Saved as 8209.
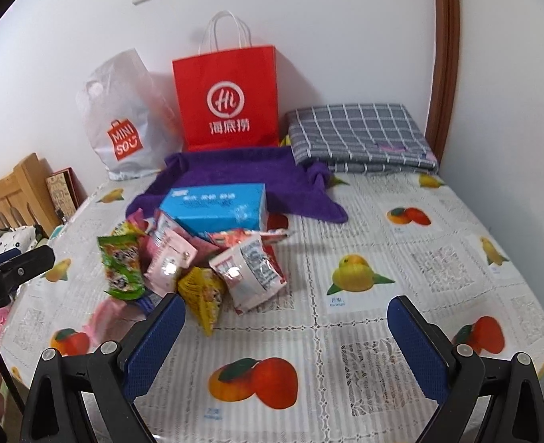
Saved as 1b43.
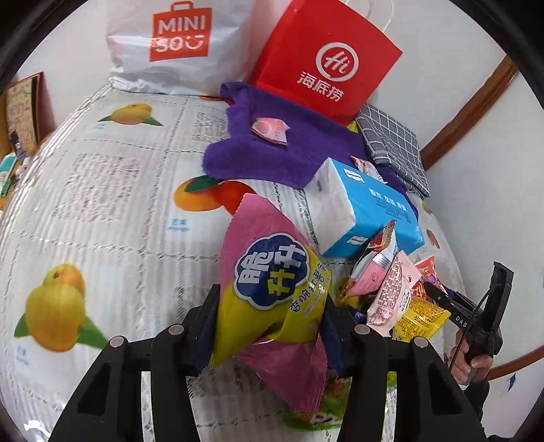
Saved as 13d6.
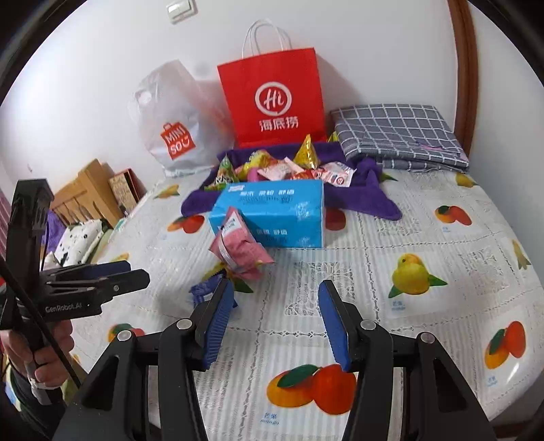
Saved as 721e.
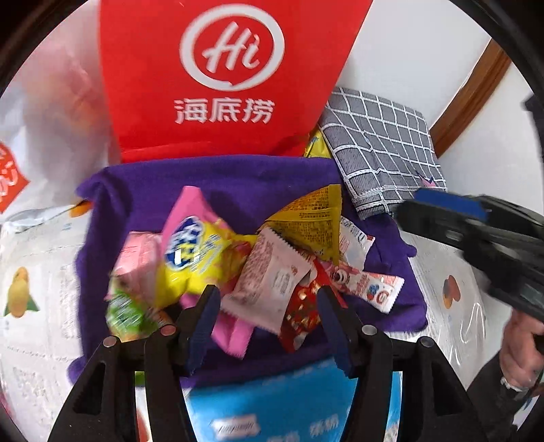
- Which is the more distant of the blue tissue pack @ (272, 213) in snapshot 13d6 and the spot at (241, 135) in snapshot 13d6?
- The spot at (241, 135) in snapshot 13d6.
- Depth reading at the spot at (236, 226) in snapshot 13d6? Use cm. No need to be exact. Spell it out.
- Twenty-five centimetres.
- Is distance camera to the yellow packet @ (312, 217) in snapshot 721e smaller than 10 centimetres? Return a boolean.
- False
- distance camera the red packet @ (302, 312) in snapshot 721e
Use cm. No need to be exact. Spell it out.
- Sixteen centimetres.
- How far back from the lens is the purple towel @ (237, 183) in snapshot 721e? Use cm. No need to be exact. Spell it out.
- Twenty-three centimetres.
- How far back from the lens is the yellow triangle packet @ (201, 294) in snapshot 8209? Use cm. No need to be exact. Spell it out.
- Twenty-three centimetres.
